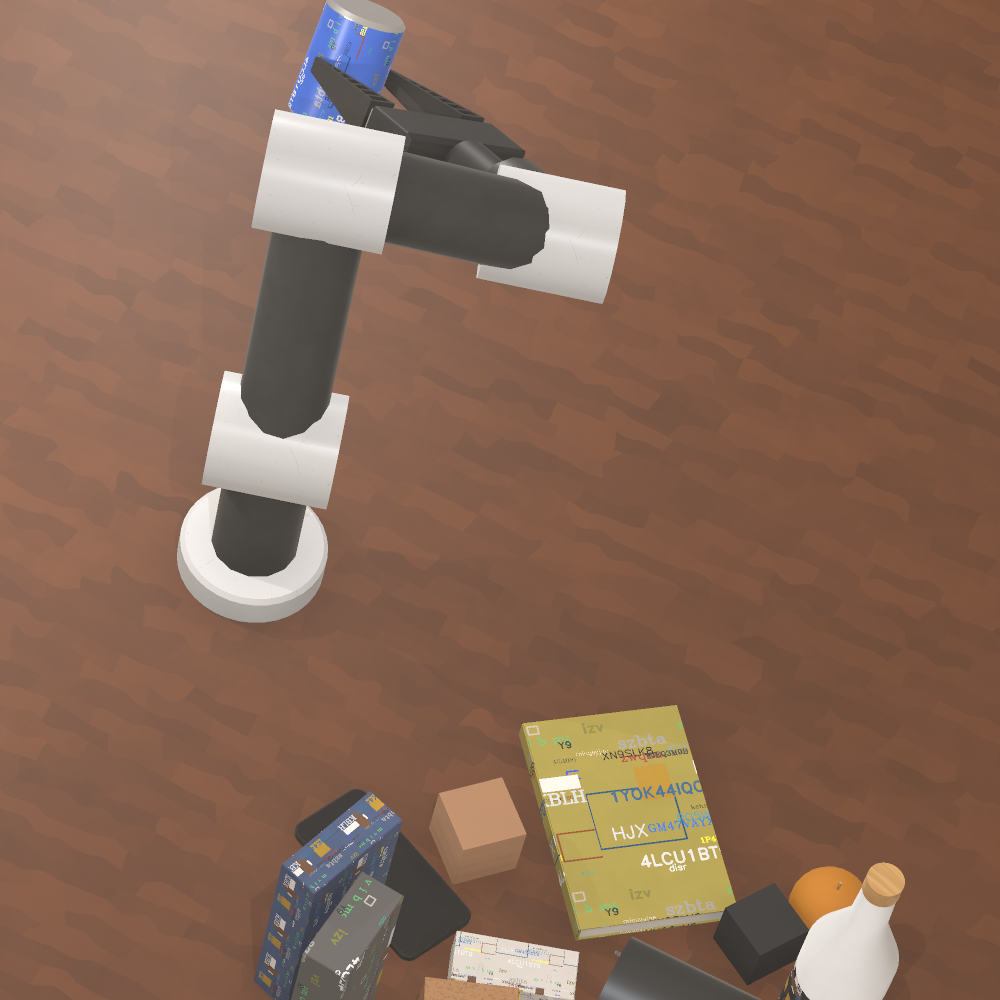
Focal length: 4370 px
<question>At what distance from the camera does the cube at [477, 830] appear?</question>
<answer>11.9 feet.</answer>
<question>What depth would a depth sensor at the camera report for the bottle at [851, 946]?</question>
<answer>11.2 feet.</answer>
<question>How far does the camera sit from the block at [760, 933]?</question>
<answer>11.9 feet.</answer>
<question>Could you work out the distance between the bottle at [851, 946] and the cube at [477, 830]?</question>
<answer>1.2 feet.</answer>
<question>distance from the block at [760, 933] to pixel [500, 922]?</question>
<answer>0.7 feet.</answer>
